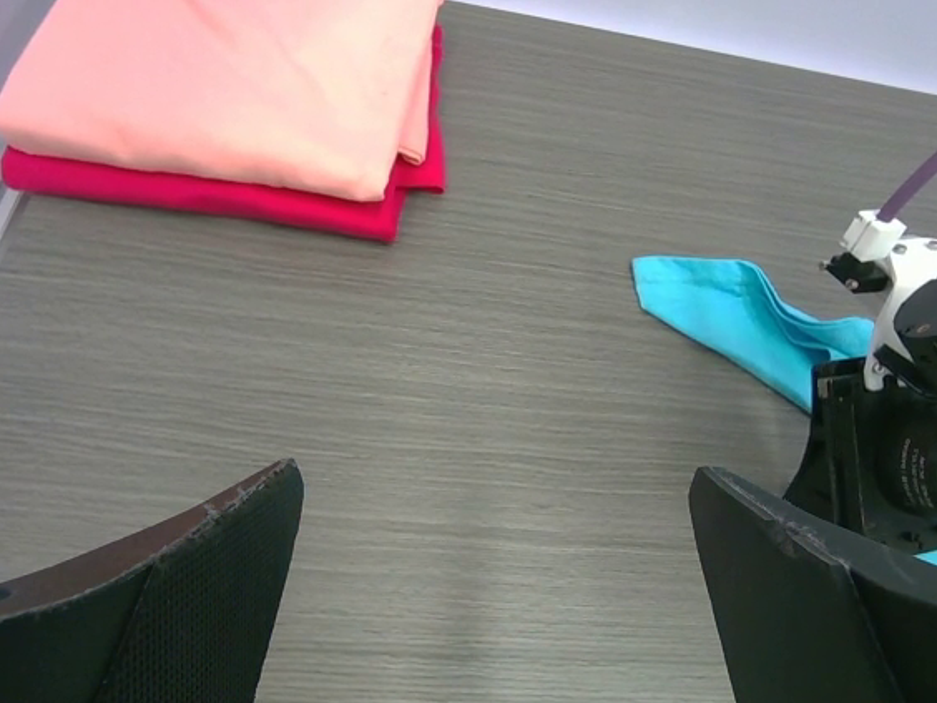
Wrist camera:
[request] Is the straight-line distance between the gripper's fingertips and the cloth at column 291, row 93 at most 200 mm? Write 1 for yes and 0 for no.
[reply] 0
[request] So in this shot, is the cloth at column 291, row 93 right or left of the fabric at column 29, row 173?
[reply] right
